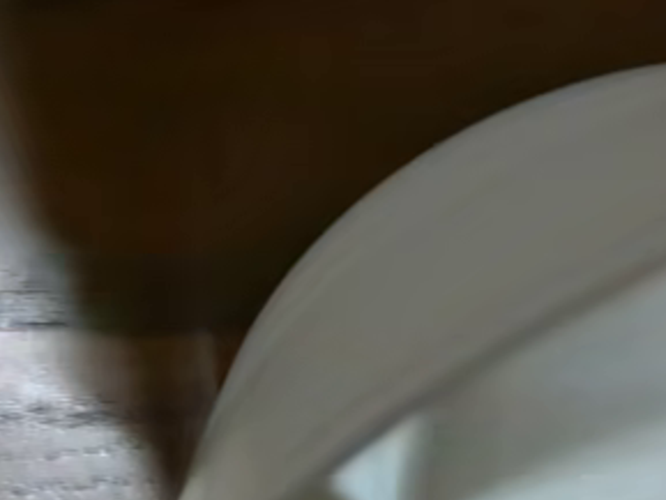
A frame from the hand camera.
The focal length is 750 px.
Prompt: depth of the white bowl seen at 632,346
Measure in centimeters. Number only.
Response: 8.9

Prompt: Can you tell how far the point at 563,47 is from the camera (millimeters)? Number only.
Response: 80

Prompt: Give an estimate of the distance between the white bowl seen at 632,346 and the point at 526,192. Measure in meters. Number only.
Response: 0.024

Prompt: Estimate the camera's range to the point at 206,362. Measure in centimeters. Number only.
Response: 9.2

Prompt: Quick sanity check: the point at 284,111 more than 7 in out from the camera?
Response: No

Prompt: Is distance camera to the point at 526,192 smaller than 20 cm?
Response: Yes

